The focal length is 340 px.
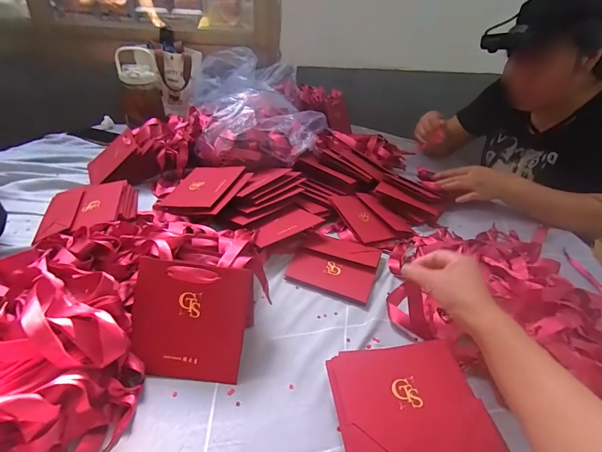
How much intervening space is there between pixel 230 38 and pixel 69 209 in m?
0.95

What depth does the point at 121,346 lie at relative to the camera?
1.161ft

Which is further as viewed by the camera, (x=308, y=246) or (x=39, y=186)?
(x=39, y=186)

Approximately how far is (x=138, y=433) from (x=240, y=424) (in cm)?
10.8

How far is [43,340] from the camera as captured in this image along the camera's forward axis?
0.33 metres

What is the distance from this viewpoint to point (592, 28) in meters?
0.74

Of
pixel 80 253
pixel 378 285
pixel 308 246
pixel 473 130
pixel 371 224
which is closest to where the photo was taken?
pixel 80 253

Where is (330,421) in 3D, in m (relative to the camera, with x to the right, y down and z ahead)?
(0.033, 0.222, 0.385)

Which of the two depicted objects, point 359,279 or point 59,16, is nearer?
point 359,279

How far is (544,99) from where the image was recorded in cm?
80.0

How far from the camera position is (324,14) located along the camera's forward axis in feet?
4.21

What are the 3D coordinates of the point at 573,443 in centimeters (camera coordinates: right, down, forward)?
(21.1, 16.9, 26.5)

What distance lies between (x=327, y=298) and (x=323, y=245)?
0.401 feet

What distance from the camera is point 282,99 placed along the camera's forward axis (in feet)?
3.31

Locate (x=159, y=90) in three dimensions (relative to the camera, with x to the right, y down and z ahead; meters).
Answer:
(-0.473, -0.450, 1.116)

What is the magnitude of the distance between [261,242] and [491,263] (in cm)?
38.4

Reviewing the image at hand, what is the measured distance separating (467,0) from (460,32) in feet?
0.34

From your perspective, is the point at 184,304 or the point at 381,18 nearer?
the point at 184,304

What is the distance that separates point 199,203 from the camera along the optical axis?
0.66 m

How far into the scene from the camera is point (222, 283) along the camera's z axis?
1.354 feet

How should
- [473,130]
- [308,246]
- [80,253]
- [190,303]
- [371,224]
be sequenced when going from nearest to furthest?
[190,303]
[80,253]
[308,246]
[371,224]
[473,130]

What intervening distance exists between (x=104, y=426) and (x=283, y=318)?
0.796ft

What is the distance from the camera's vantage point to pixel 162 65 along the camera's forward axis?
1120 millimetres
